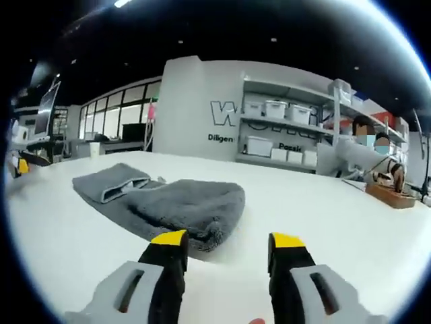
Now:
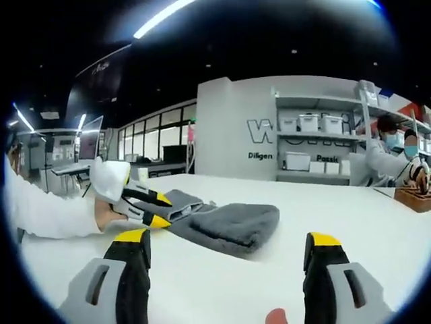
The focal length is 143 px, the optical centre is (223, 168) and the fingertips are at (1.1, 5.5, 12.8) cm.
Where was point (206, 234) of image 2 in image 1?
[145, 219]
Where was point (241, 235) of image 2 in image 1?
[194, 224]
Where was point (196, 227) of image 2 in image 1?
[133, 208]
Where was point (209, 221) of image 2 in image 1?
[152, 200]
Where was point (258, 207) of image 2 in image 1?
[215, 185]
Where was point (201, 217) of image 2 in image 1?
[142, 195]
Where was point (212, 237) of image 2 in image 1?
[152, 224]
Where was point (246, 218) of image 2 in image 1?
[202, 198]
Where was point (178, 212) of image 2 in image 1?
[117, 190]
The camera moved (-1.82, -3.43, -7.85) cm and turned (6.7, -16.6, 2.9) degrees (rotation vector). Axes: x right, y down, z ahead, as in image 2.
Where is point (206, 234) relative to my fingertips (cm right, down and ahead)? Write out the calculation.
In image 1: (145, 219)
Lens distortion: too large to triangulate
Depth by eye ≈ 25.4 cm
Right of the camera ≈ -3.2 cm
Down from the camera ≈ 12.8 cm
Offset = (right, down, depth) - fingertips = (-3.2, 12.8, 25.4) - (1.1, 5.5, 12.8) = (-4.3, 7.3, 12.6) cm
Would closing now pinch that exact spot? no
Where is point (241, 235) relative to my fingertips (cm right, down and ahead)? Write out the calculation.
In image 1: (194, 224)
Lens distortion: small
With the camera's turn undone = (194, 224) rotated by (-6.7, 16.6, -2.9) degrees = (239, 244)
Disparity in y = 244 - 235 = 9 px, too small to triangulate
Depth by eye ≈ 22.3 cm
Right of the camera ≈ 3.1 cm
Down from the camera ≈ 11.5 cm
Offset = (right, down, depth) - fingertips = (3.1, 11.5, 22.3) - (1.1, 5.5, 12.8) = (2.0, 6.0, 9.5) cm
Would closing now pinch that exact spot? no
